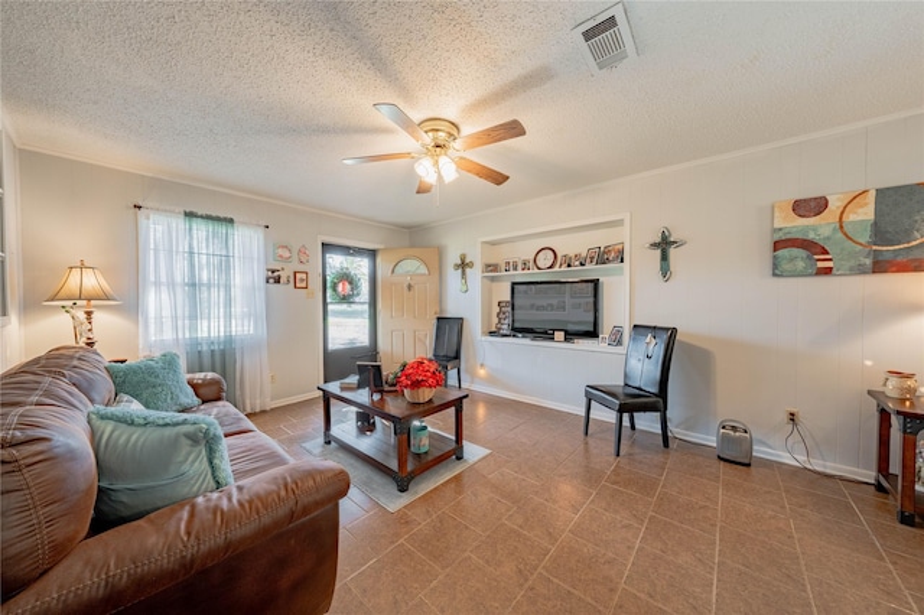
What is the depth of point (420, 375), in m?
2.268
